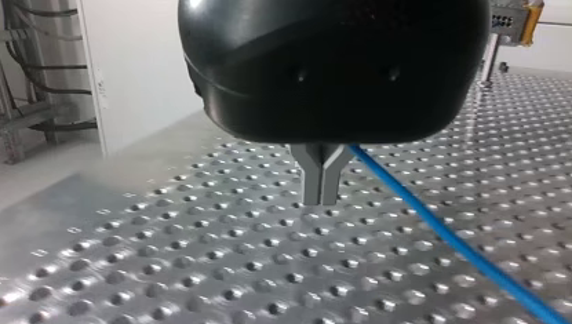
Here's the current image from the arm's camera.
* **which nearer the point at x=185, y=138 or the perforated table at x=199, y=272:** perforated table at x=199, y=272
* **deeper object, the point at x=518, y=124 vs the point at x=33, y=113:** point at x=33, y=113
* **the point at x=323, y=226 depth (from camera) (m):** 0.222
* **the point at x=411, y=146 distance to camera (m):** 0.329
